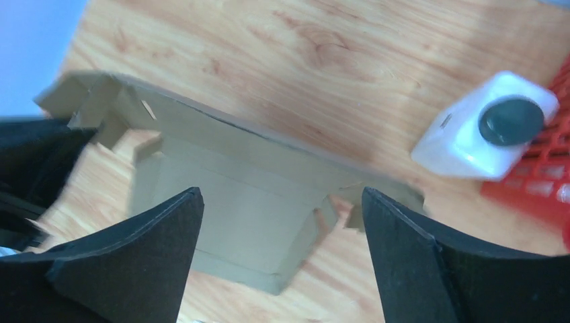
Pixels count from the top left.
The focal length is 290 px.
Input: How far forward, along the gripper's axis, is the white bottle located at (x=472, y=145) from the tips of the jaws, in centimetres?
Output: 6.6 centimetres
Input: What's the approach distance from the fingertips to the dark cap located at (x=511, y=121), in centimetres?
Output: 6.4 centimetres
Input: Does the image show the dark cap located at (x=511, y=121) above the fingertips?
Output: yes
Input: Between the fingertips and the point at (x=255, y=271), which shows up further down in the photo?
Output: the point at (x=255, y=271)
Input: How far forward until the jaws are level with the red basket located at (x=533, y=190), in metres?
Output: 0.046 metres
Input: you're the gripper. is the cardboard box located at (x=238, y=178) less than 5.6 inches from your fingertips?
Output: no
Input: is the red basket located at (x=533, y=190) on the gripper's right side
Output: yes
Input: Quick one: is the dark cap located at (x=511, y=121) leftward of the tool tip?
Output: no
